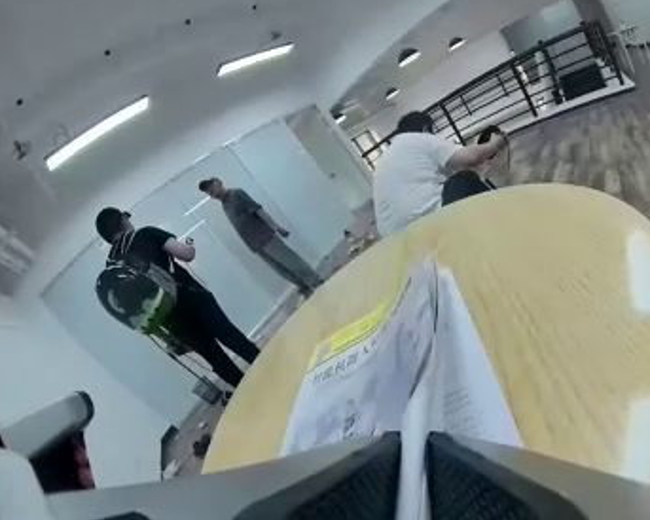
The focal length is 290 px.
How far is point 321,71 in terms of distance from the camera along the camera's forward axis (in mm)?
4996

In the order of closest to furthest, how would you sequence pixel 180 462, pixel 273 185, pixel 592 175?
pixel 592 175 < pixel 180 462 < pixel 273 185

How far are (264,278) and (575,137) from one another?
13.952 feet

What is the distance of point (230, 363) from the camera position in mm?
1942

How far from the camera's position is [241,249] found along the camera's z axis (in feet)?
14.089

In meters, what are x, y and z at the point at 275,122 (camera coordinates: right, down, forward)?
(-0.910, -2.332, 4.910)

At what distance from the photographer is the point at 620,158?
4.049 feet

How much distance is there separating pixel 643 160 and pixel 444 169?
1.336 metres

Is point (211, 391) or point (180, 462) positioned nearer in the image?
point (180, 462)

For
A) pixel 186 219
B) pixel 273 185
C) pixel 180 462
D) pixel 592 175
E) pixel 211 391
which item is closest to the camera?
pixel 592 175

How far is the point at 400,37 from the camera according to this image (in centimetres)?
380.0

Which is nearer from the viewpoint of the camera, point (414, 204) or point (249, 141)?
point (414, 204)

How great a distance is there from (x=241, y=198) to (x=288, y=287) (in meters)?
1.904

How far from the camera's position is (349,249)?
13.461 ft

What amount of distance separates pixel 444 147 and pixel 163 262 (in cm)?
174.4

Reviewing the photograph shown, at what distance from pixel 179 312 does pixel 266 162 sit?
11.395 feet

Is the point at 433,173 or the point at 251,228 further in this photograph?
the point at 251,228

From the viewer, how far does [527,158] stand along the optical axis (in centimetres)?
232.4

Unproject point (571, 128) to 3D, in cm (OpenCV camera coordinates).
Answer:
(247.6, -152.8, 221.1)

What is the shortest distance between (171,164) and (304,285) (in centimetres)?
256.6

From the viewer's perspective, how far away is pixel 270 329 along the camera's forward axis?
3.810 metres

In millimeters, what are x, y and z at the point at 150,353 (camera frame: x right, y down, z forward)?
(-2230, 1089, 3439)

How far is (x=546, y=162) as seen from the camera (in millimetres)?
1968
